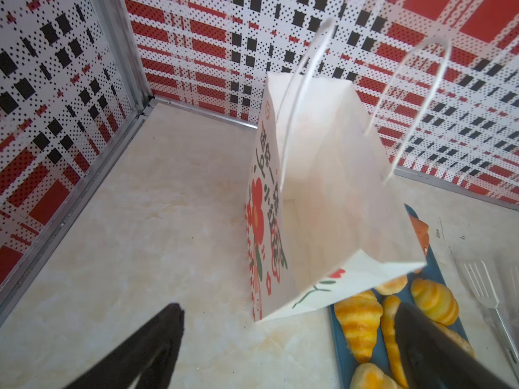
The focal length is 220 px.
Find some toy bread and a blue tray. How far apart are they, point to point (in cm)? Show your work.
Toy bread: at (358, 311), depth ≈ 35.1 cm
Blue tray: at (347, 363), depth ≈ 35.3 cm
Gap in the image plane ≈ 8.2 cm
Depth gap = 35.3 - 35.1 = 0.2 cm
Total distance = sqrt(gap in the image plane^2 + depth gap^2) = sqrt(8.2^2 + 0.2^2) = 8.2 cm
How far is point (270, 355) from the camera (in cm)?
33.5
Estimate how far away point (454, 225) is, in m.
0.572
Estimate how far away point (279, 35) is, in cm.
42.9
